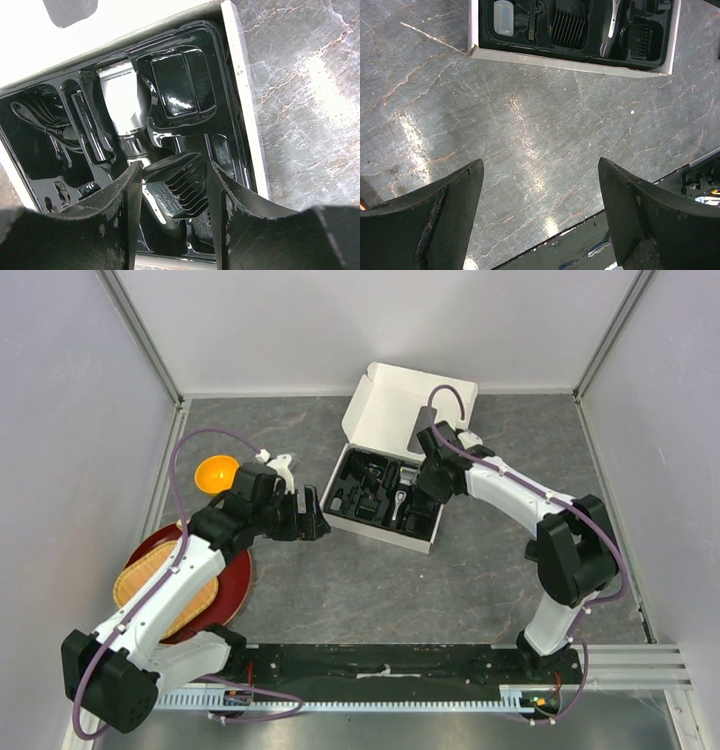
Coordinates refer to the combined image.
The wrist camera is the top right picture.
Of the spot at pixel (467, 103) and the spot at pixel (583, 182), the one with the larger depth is the spot at pixel (583, 182).
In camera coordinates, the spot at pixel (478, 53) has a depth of 9.2 in.
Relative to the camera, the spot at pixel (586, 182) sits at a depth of 14.1 in.
